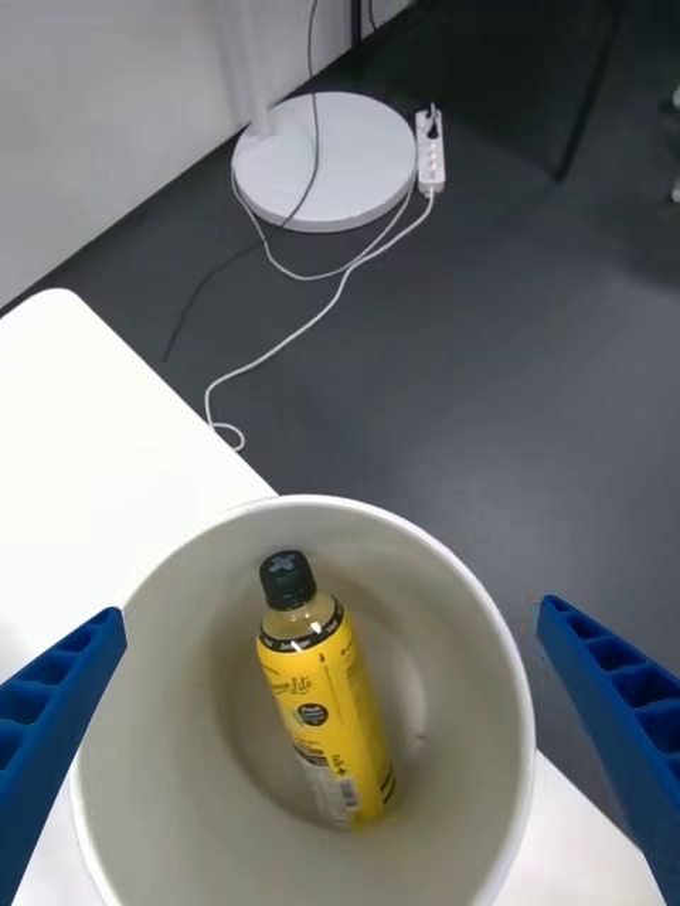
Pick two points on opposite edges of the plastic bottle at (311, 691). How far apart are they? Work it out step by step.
Real span ≈ 6.0 cm
Endpoints: (276, 704), (367, 673)
Span in the image = √((367 − 276)² + (704 − 673)²) = 96 px
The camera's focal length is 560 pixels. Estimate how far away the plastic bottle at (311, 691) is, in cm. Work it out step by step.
Distance = focal length × real span ÷ span in the image = 560 × 6.0 ÷ 96 = 35.0 cm
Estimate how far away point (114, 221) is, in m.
1.670
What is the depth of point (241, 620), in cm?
40.0
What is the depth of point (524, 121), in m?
1.752
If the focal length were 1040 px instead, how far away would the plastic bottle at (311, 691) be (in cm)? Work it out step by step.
Distance = focal length × real span ÷ span in the image = 1040 × 6.0 ÷ 96 = 65.0 cm
